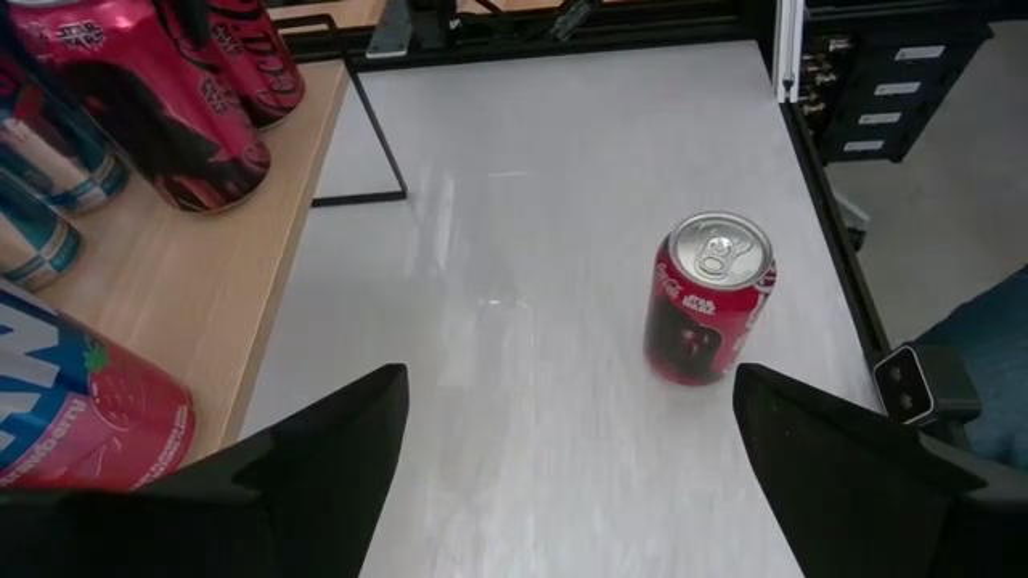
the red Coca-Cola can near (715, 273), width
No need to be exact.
6 cm
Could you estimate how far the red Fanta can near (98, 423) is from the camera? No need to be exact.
17 cm
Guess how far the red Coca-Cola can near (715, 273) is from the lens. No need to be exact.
27 cm
